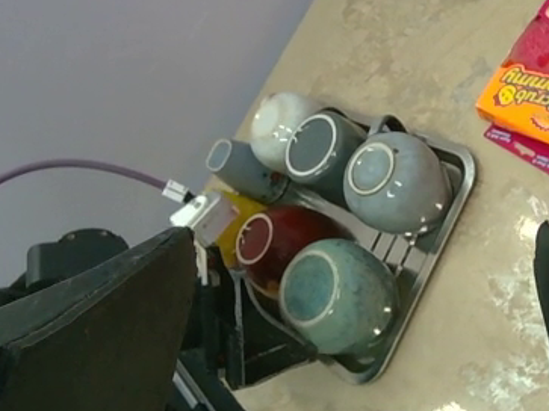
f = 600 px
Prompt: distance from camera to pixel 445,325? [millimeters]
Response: 539 mm

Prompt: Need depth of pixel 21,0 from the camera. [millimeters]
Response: 723 mm

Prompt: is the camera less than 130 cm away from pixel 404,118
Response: Yes

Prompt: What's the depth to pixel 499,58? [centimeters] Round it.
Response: 59 cm

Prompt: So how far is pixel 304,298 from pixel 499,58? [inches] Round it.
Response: 13 in

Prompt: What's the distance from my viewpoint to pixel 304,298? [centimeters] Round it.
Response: 56 cm

